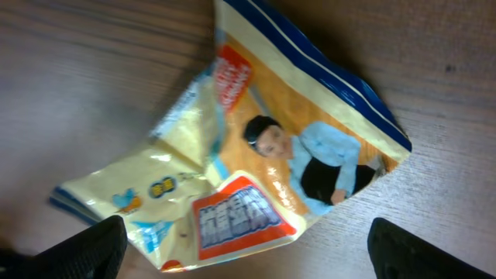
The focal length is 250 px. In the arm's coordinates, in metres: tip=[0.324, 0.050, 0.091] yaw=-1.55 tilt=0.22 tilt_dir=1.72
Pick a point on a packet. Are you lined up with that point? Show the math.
Packet: at (276, 138)
Going straight down, the gripper lands at: (260, 180)
Gap right in the image ~ 0.005 m
Gap up in the image ~ 0.024 m
Image right, in the arm's axes = (cos(yaw), sin(yaw)) = (cos(-1.55), sin(-1.55)) = (0.021, -1.000)
Image up, in the arm's axes = (-sin(yaw), cos(yaw)) = (1.000, 0.021)
Move = gap right * image right + gap up * image up = 0.005 * (0.021, -1.000) + 0.024 * (1.000, 0.021) = (0.024, -0.004) m
New position = tip + move = (0.324, 0.050) + (0.024, -0.004) = (0.348, 0.046) m
Length of the move = sqrt(0.024**2 + (-0.004)**2) = 0.024 m
Lined up (within 0.02 m)? 0.024 >= 0.02, so no
